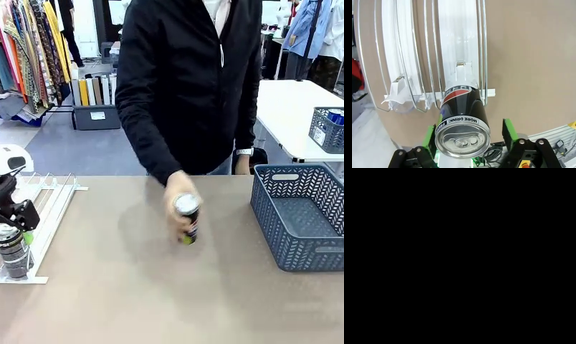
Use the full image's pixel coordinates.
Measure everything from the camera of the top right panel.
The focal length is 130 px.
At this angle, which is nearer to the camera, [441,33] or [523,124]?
[441,33]

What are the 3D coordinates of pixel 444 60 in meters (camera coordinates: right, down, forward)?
(-0.040, -0.054, 0.222)

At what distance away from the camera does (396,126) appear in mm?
294

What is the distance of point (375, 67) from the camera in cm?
22.5

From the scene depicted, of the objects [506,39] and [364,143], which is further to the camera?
[364,143]

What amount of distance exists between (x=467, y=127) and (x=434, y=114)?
0.185 metres

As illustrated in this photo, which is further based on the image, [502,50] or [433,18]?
[502,50]

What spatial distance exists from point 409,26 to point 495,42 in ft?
0.523

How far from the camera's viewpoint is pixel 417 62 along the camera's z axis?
22.4 centimetres

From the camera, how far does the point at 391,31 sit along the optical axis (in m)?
0.194

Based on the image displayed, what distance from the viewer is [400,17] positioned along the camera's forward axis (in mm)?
184

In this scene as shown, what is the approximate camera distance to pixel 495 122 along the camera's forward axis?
0.294 m

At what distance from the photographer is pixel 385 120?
28.6cm

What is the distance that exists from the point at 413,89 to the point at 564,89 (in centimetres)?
36.5

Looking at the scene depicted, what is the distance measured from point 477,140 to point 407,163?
0.069 m

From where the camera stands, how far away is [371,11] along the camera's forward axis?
0.172 meters

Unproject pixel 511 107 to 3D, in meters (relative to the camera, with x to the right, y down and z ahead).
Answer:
(0.104, 0.038, 0.277)
